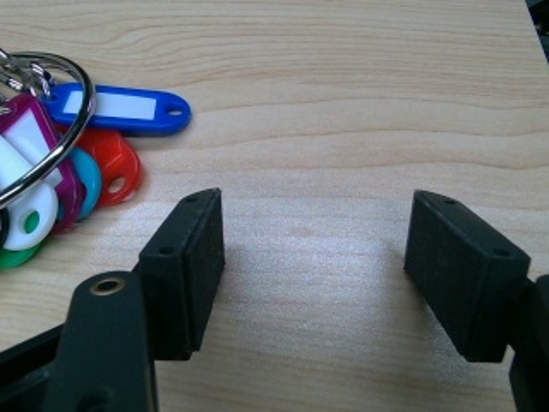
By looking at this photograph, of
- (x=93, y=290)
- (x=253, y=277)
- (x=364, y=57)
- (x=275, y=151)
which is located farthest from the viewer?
(x=364, y=57)

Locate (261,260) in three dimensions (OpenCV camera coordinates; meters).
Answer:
(-0.004, 0.016, 0.111)

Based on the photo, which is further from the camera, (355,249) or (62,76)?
(62,76)

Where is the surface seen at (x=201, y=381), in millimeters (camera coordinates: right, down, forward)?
(-19, 45, 96)

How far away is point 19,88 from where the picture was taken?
13.1 centimetres

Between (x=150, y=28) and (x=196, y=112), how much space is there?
54mm

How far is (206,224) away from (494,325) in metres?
0.059

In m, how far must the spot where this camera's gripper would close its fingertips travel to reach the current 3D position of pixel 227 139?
0.045

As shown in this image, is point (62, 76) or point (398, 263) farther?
point (62, 76)

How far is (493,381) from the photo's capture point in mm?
95

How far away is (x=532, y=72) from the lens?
14.6cm

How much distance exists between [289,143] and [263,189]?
0.067ft

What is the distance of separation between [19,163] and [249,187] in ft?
0.220

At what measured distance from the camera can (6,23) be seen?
16.4 centimetres

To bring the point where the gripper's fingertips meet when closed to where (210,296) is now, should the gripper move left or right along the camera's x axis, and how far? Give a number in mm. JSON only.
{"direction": "left", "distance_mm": 26}

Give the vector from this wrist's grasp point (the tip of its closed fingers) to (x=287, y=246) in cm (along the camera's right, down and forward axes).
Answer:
(-0.8, 0.6, 0.0)

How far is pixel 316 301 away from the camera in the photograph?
0.344 feet

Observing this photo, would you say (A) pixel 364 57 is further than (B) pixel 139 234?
Yes

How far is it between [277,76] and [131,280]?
0.106 m

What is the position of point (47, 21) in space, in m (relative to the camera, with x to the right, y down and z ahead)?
(-0.099, -0.081, 0.164)

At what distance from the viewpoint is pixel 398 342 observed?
0.099 meters

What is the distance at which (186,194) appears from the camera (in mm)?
121

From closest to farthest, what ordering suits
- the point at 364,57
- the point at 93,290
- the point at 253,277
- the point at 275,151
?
the point at 93,290 → the point at 253,277 → the point at 275,151 → the point at 364,57

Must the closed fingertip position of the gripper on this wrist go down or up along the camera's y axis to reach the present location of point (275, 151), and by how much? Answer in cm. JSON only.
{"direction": "up", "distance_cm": 2.5}

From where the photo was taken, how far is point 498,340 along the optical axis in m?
0.069

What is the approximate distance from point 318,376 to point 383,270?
0.115 feet

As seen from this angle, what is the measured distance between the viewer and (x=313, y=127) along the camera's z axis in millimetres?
133
